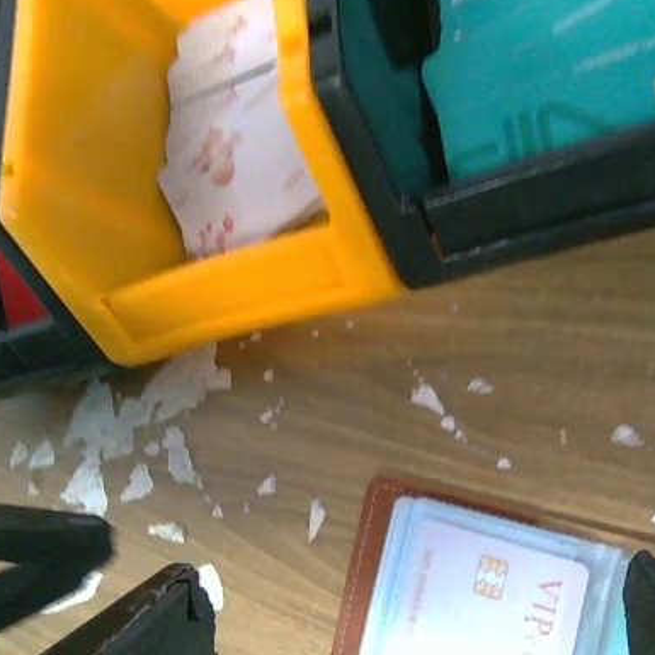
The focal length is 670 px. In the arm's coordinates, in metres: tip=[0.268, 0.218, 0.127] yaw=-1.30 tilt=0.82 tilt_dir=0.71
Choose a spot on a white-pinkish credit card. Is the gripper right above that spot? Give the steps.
White-pinkish credit card: pixel (489, 640)
Where the gripper would land: (573, 576)
Gap right in the picture ≈ -0.026 m
Gap up in the picture ≈ -0.018 m
Picture right, in the arm's axes = (cos(yaw), sin(yaw)) = (cos(-1.30), sin(-1.30)) = (0.267, -0.964)
Picture up, in the arm's axes = (-sin(yaw), cos(yaw)) = (0.964, 0.267)
Move = gap right × picture right + gap up × picture up = -0.026 × (0.267, -0.964) + (-0.018) × (0.964, 0.267) = (-0.024, 0.020) m
Target = tip + move = (0.268, 0.218) + (-0.024, 0.020) = (0.244, 0.238) m
Length of the move = √((-0.024)² + 0.020²) = 0.031 m
Lined up (within 0.02 m)? 0.031 ≥ 0.02, so no
